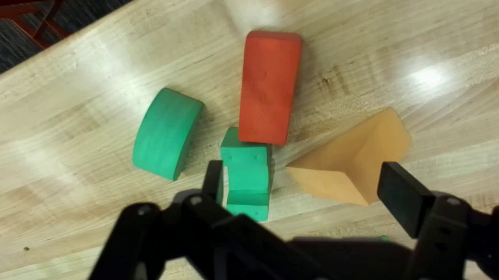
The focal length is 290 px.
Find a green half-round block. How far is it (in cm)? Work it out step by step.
Position in the image: (165, 134)
Opposite edges: (153, 173), (180, 92)
Size in pixels = √((180 - 153)² + (173 - 92)²) = 85 px
Actual size ≈ 7.2 cm
Distance = focal length · actual size / size in pixels = 290 · 7.2 / 85 = 24.6 cm
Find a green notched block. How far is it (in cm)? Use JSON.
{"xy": [248, 171], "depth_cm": 24.6}
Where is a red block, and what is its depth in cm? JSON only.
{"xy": [269, 87], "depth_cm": 19.5}
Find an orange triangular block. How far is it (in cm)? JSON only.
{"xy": [351, 159], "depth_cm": 20.9}
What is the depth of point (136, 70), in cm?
24.4
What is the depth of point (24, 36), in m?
1.12
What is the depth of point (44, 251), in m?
0.36
